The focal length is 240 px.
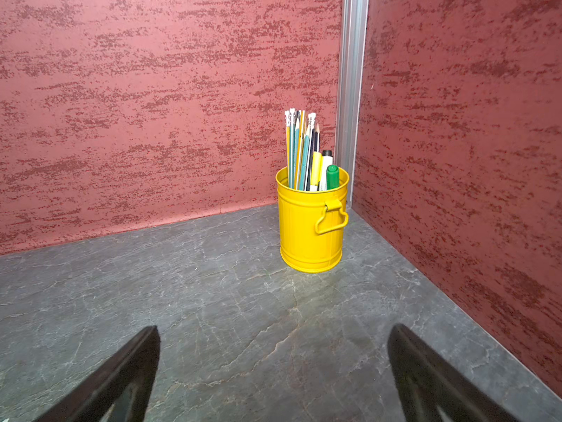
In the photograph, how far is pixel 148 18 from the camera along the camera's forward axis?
0.337 m

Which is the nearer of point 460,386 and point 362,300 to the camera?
point 460,386

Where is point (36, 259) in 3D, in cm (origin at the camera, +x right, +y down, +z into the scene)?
(-40.9, 7.5, 37.6)

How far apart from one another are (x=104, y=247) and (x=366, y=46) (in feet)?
1.847

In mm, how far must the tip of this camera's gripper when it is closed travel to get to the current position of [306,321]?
185

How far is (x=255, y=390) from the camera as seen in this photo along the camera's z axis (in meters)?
0.211

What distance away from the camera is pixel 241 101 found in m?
0.424

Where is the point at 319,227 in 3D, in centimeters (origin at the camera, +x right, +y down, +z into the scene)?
(4.6, 1.8, 29.1)

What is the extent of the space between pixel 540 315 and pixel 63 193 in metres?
0.674

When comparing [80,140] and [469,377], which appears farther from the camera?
[80,140]

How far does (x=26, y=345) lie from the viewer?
250 millimetres

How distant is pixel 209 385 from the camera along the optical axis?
0.705 ft

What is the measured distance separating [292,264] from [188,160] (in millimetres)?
271

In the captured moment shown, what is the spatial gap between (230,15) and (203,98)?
12.5 centimetres

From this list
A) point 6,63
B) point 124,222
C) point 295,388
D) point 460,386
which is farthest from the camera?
point 124,222

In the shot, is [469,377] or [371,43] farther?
[371,43]

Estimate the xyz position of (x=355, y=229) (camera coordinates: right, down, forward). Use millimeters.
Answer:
(126, 28, 408)

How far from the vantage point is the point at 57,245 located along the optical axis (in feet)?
1.334

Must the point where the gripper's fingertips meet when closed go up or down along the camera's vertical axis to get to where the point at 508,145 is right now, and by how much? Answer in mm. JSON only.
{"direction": "up", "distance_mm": 109}

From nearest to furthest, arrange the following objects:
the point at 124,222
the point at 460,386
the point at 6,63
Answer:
the point at 460,386, the point at 6,63, the point at 124,222

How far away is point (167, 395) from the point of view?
20.9cm

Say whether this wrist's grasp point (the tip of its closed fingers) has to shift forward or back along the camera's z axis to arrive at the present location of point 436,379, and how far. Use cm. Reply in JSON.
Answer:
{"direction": "back", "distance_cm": 2.1}

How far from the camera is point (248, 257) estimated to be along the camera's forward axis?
1.180 ft

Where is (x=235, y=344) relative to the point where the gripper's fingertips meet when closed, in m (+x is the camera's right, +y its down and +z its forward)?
(-0.043, 0.081, 0.151)

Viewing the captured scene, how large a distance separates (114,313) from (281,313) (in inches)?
8.06

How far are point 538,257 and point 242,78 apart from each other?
1.447 feet

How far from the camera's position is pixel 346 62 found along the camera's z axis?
1.437 ft
